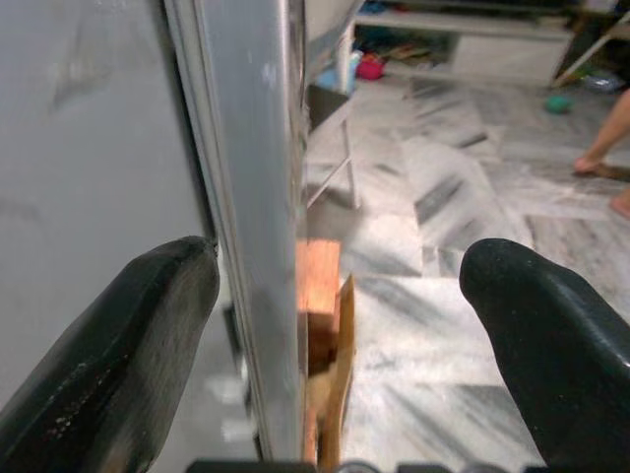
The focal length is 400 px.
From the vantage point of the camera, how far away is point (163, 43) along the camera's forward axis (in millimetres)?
120

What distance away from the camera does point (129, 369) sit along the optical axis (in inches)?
2.36

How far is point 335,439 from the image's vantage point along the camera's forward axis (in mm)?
732

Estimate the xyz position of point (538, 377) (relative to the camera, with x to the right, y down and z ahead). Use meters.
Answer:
(0.041, 0.026, 0.073)

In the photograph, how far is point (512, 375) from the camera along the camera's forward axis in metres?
0.083

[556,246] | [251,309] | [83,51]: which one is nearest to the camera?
[83,51]

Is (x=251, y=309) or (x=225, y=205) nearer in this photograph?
(x=225, y=205)

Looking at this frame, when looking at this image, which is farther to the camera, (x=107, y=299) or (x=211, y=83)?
(x=211, y=83)

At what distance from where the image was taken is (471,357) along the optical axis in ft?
3.060

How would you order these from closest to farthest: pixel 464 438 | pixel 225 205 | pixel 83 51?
pixel 83 51 → pixel 225 205 → pixel 464 438

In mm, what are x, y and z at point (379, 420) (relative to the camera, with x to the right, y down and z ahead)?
(126, 372, 818)

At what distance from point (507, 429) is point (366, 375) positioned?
0.303 meters

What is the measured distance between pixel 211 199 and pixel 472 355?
0.925 m

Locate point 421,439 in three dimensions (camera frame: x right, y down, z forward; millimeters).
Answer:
(207, 401, 798)

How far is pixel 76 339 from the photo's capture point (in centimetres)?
6.2

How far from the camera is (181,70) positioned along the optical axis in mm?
126

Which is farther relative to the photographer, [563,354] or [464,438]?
[464,438]

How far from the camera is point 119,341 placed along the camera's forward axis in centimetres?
6.1

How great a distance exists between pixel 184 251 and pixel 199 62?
2.76 inches

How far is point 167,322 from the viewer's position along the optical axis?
73 mm

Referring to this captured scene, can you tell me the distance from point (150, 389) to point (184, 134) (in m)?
0.096

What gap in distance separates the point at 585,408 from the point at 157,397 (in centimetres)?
7.0

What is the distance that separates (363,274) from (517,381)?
1.013 metres
